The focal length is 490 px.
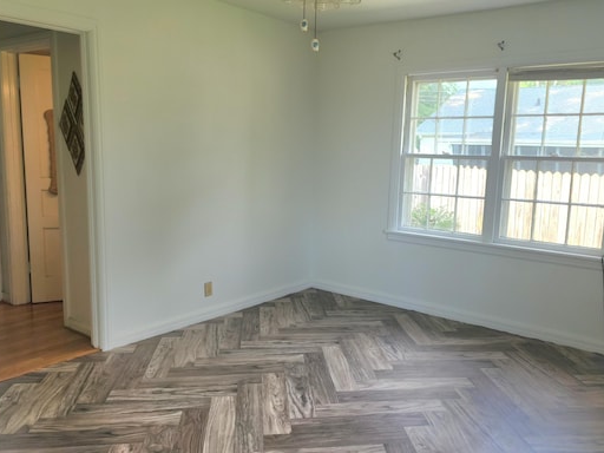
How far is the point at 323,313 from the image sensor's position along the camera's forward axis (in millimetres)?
4437

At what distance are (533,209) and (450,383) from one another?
161cm

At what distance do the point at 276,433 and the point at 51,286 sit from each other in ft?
9.86

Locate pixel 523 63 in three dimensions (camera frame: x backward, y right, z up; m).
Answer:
(-3.70, 1.68, 1.24)

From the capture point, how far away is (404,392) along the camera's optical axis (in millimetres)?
3028

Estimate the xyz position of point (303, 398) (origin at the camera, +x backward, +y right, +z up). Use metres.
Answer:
(-2.94, 0.01, -1.02)

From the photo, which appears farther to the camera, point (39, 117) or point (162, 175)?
point (39, 117)

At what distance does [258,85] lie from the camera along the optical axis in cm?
436

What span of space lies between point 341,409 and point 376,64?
3.06m

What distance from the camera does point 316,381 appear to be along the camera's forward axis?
315 cm

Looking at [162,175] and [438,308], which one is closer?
[162,175]

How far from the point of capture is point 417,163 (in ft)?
14.6

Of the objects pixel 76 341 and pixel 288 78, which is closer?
pixel 76 341

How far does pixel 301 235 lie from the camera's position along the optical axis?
16.5 ft

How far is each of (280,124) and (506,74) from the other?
1993 millimetres

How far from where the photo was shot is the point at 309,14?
14.0 feet

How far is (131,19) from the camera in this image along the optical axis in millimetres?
3372

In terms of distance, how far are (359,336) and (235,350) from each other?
985mm

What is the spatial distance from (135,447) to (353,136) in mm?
3271

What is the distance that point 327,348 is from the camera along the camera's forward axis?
368cm

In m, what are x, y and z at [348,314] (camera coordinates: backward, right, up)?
(-4.42, 0.42, -0.79)
